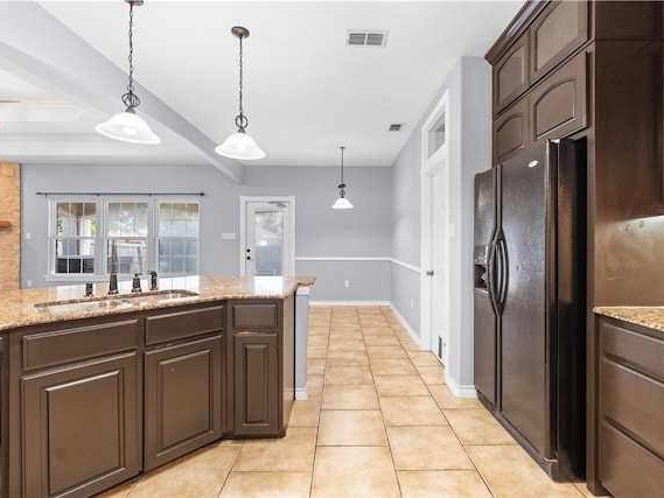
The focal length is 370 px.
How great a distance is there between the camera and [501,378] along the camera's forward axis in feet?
7.67

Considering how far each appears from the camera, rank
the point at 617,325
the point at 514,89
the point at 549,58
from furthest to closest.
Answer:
the point at 514,89, the point at 549,58, the point at 617,325

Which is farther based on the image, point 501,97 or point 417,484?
point 501,97

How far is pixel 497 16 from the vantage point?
7.75 ft

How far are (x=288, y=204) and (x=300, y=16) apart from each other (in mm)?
4711

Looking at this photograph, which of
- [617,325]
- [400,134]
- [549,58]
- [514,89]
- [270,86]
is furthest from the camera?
[400,134]

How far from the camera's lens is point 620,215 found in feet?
5.59

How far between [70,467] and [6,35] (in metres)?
2.34

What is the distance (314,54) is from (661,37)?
212 cm

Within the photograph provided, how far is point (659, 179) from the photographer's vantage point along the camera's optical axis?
5.58ft

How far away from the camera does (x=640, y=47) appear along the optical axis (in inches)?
66.9

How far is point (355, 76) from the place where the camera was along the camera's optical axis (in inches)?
127

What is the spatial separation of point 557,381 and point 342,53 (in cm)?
264

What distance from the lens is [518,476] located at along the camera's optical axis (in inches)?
74.5

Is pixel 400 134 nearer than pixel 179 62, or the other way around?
pixel 179 62

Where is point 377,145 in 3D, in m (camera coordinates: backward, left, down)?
(-5.50, -0.69, -1.57)

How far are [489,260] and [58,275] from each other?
24.0ft

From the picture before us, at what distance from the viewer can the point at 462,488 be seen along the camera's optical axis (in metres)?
1.82

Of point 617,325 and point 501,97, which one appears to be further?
point 501,97

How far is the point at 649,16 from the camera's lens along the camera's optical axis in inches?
66.9

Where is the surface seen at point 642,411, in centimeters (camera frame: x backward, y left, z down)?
(-146, -128, 67)

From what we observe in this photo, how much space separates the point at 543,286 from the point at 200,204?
20.2 feet

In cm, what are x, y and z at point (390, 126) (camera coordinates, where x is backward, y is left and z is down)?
(-462, -74, -155)
